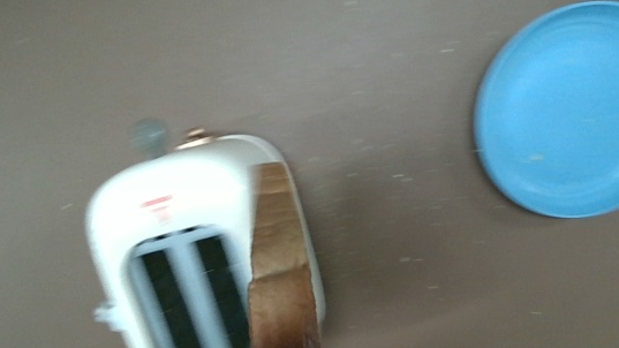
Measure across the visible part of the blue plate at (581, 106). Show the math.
True size ≈ 19.8 cm
Opposite edges: (579, 4), (579, 217)
Size in pixels = 217 − 4 = 213 px
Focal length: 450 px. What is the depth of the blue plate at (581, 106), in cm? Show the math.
Distance from the camera = focal length × true size / size in pixels = 450 × 19.8 / 213 = 41.8 cm
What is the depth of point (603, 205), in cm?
44.2
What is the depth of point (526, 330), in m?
0.495
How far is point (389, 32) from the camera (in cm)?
42.5
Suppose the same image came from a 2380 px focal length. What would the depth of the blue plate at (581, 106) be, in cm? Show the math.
Distance from the camera = focal length × true size / size in pixels = 2380 × 19.8 / 213 = 221.2 cm
